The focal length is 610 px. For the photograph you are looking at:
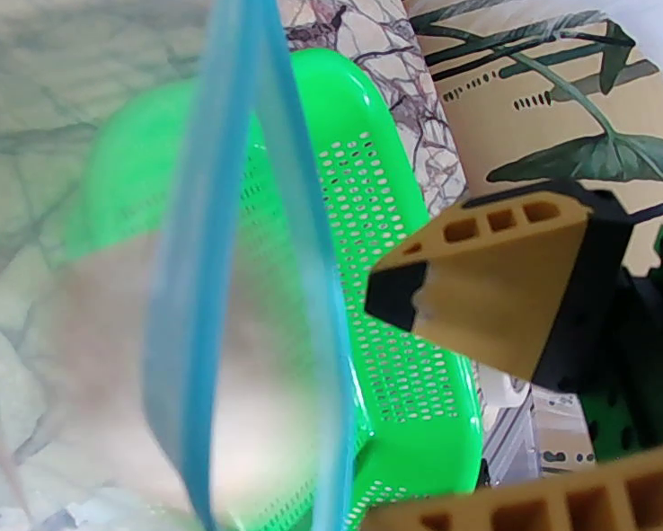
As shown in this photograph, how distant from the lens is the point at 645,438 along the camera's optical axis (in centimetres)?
13.8

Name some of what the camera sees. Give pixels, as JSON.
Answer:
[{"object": "zipper", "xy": [222, 183]}]

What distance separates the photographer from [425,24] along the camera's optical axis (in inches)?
30.64

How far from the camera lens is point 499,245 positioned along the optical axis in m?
0.15

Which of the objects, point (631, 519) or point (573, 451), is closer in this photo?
point (631, 519)

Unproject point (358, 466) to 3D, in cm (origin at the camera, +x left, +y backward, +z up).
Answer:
(-2.7, -50.3, -17.3)

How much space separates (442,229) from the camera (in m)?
0.16

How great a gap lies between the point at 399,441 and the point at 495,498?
44.2cm

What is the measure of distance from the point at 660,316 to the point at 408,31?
649 mm

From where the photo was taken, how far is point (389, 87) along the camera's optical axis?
645 millimetres

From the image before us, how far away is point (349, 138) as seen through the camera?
1.431ft

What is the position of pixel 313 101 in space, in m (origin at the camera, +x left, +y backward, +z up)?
(0.011, -0.412, 0.114)

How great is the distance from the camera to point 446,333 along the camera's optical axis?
162mm

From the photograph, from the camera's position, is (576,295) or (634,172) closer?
(576,295)

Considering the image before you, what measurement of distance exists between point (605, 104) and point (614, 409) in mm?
647

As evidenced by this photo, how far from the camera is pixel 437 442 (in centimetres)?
49.3

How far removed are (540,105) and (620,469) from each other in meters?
0.73

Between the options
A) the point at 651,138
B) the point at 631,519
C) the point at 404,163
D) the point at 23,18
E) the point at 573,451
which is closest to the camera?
the point at 631,519
